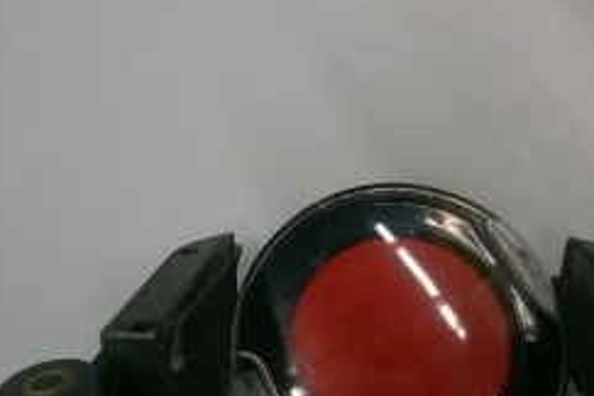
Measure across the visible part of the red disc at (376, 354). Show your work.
Actual size ≈ 3.4 cm
Opposite edges: (306, 383), (499, 306)
Size in pixels = √((499 - 306)² + (383 - 306)²) = 208 px
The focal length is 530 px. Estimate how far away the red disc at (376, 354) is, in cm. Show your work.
Depth = focal length · actual size / size in pixels = 530 · 3.4 / 208 = 8.7 cm
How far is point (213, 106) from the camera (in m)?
0.13
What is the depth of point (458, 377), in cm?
8.3
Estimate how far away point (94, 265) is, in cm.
11.1
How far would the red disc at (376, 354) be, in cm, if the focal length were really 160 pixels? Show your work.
Depth = focal length · actual size / size in pixels = 160 · 3.4 / 208 = 2.6 cm
